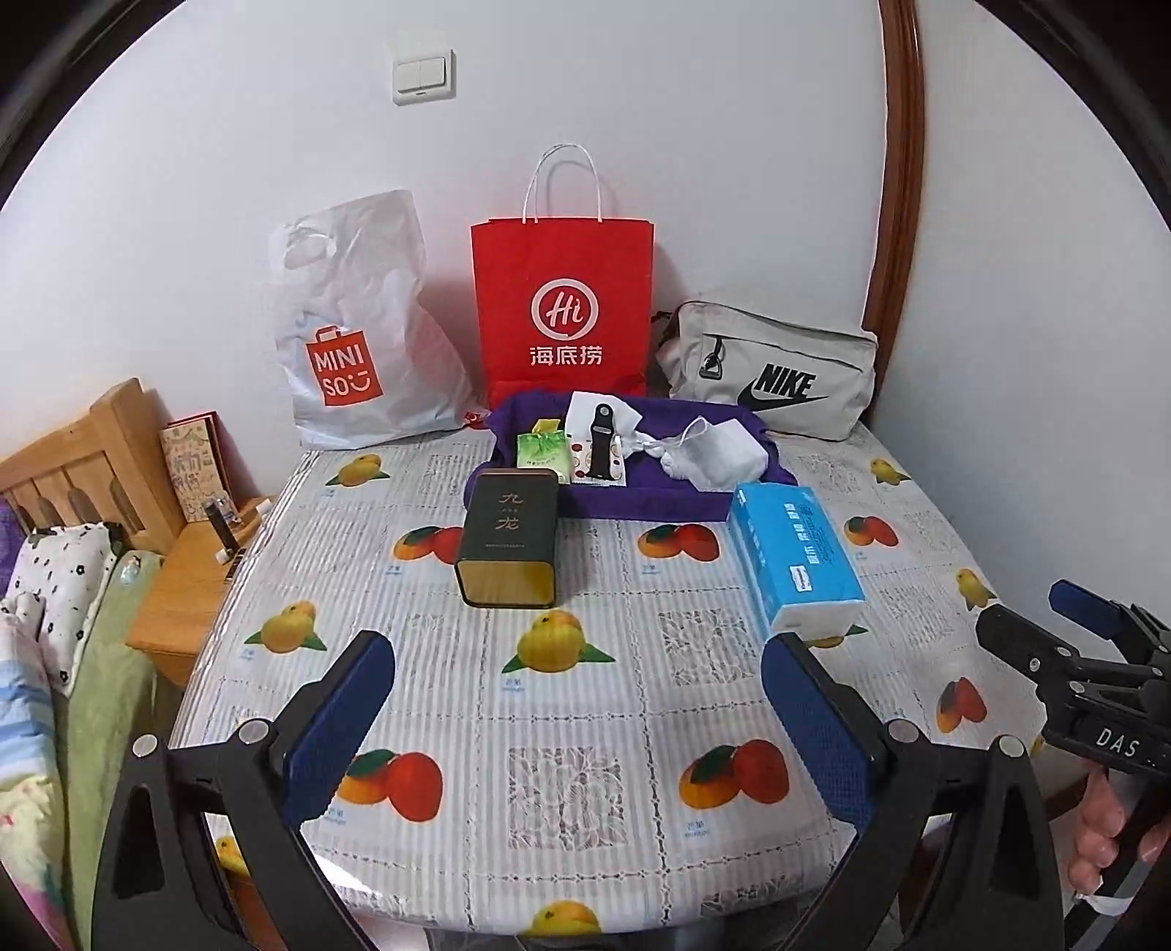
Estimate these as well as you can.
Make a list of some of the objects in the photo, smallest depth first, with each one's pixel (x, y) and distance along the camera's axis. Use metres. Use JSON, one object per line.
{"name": "blue box", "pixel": [803, 581], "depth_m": 0.331}
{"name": "dark green box", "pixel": [506, 558], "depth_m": 0.344}
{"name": "purple cloth", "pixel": [649, 494], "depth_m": 0.449}
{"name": "white plastic bag", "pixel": [364, 364], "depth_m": 0.465}
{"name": "green packet", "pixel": [550, 449], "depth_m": 0.484}
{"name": "white drawstring pouch", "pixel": [721, 457], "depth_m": 0.507}
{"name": "red paper bag", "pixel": [564, 304], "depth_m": 0.532}
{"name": "white Nike bag", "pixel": [798, 379], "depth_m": 0.573}

